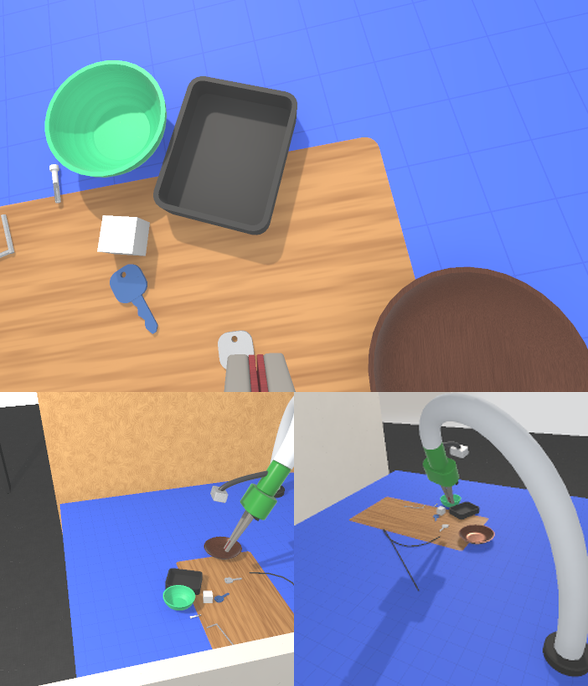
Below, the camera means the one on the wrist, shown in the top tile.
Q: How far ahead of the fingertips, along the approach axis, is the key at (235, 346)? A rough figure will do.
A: The along-axis distance from the fingertips to the key at (235, 346) works out to 8 cm.
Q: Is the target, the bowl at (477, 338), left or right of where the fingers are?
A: In the photo, the bowl at (477, 338) is found to the right of the gripper.
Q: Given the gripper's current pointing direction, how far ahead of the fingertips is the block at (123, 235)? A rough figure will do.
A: Along where the gripper points, the separation between its tips and the block at (123, 235) is 10 cm.
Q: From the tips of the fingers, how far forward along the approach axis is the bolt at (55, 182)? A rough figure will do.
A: The approach-axis offset between the TCP and the bolt at (55, 182) is 15 cm.
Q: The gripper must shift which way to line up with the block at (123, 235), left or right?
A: Relative to my fingers, the block at (123, 235) is on my left.
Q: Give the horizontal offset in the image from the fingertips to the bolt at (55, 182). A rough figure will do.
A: Seen from the wrist camera, the bolt at (55, 182) is offset from the fingertips by 13 cm to the left.
